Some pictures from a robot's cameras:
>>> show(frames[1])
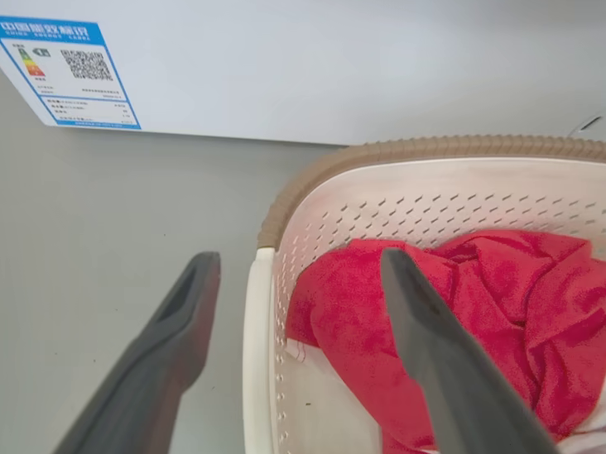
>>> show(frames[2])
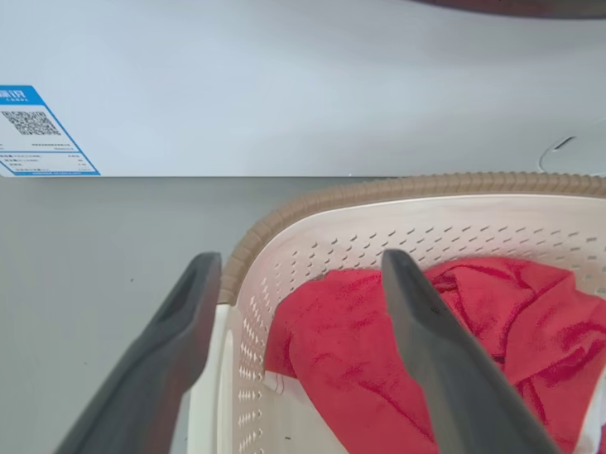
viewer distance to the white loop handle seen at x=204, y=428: 7.2in
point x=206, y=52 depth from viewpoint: 7.6in
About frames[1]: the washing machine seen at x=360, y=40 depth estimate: 8.8in
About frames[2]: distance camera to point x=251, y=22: 6.9in
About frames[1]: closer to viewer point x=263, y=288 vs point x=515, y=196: Point x=263, y=288
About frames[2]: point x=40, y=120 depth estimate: 9.9in
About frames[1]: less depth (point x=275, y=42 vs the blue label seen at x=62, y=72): Point x=275, y=42
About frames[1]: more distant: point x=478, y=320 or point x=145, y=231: Point x=145, y=231
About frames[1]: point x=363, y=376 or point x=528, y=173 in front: Point x=528, y=173
